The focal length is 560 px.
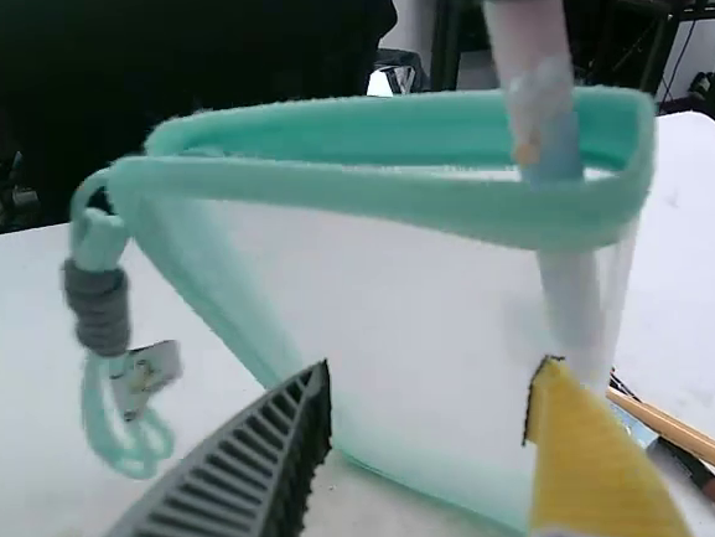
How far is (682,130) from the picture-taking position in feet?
2.202

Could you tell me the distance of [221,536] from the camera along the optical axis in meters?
0.083

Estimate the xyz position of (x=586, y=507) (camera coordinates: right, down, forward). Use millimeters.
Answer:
(37, 39, 91)

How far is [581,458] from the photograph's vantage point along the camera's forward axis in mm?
99

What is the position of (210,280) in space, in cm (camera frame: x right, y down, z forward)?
(-5.2, 0.4, 19.9)

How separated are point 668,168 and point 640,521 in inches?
23.49

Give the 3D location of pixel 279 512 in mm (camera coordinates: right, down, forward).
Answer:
(-13, 40, 93)

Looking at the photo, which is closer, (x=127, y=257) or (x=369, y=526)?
(x=369, y=526)

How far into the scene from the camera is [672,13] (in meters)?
1.953

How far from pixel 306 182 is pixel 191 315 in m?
0.284

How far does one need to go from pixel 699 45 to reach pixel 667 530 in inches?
108.32

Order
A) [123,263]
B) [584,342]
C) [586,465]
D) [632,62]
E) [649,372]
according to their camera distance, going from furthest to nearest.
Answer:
[632,62] > [123,263] > [649,372] > [584,342] > [586,465]

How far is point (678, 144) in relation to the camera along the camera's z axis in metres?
0.641

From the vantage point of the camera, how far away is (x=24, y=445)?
30.9 cm

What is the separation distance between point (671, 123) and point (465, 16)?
5.906ft

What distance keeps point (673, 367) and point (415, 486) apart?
0.195 m

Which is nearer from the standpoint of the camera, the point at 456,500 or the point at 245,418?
the point at 245,418

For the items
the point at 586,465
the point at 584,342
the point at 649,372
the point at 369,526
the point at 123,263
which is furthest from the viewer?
the point at 123,263

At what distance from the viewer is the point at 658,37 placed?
2006 mm

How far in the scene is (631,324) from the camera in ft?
1.282

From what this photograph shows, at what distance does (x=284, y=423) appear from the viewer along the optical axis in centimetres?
10.8

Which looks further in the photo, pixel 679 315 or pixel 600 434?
pixel 679 315

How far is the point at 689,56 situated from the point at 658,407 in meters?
2.498
